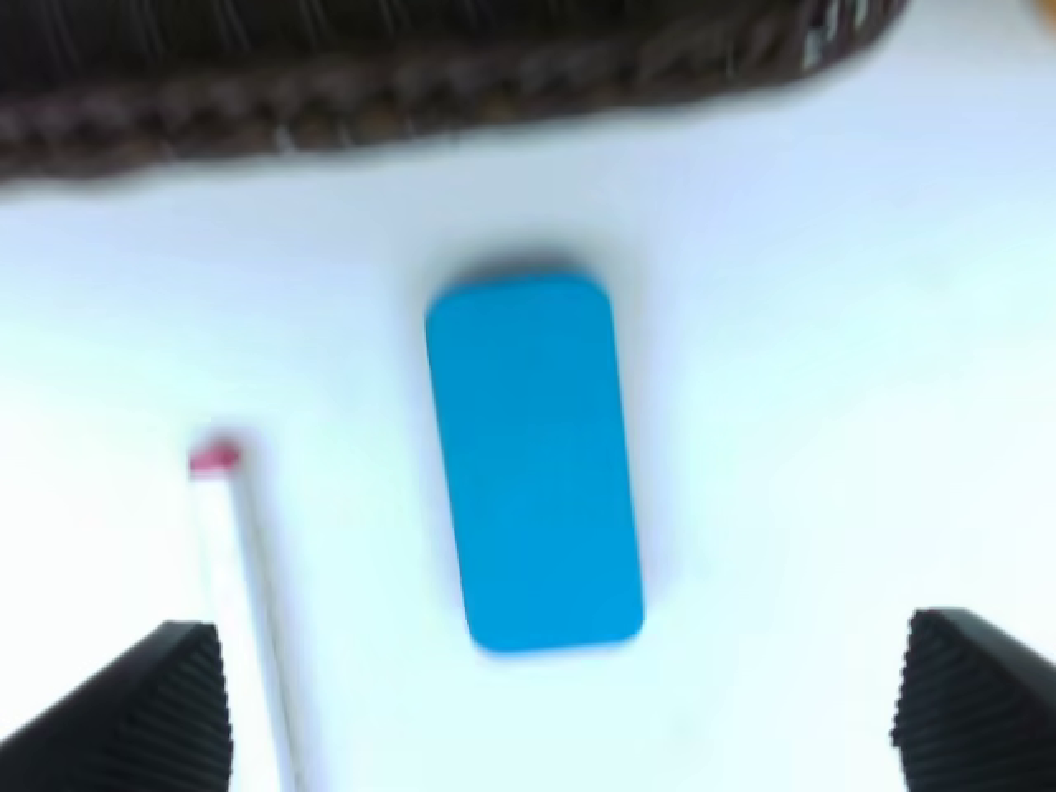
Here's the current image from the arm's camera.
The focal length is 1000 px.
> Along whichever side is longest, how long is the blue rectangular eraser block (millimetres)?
~104 millimeters
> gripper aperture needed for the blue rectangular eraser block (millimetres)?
~48 millimeters
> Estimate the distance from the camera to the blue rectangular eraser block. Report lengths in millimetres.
~264 millimeters
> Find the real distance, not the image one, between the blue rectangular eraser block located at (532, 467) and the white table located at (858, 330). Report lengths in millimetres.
~96 millimeters
